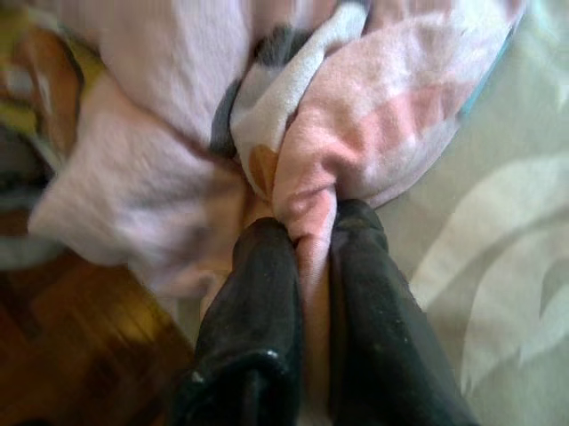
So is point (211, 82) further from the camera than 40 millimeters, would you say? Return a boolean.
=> True
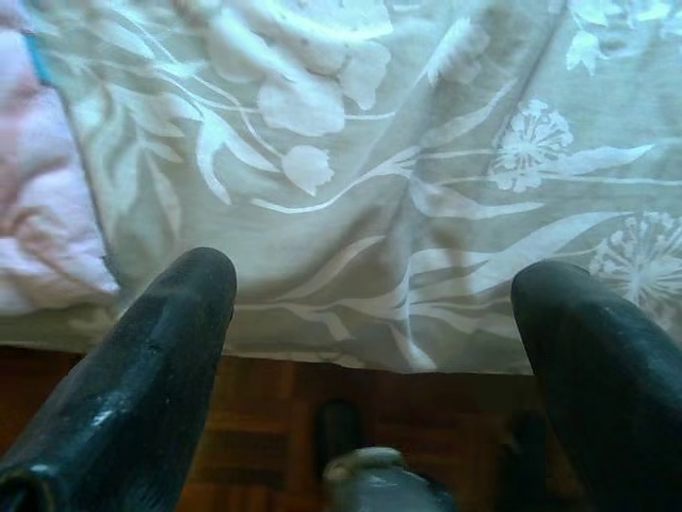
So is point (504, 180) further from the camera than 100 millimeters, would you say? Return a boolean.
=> True
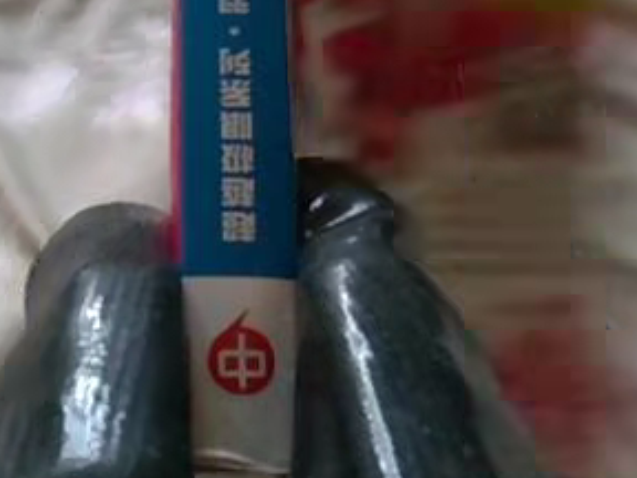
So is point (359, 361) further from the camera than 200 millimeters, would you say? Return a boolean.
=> False
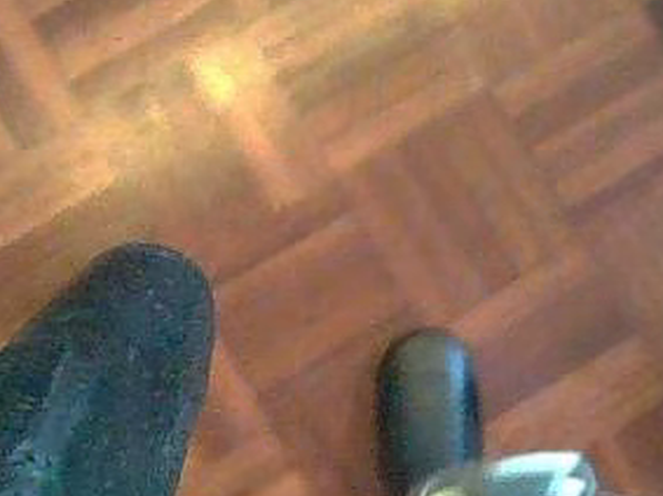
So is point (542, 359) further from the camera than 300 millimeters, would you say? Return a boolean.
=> True
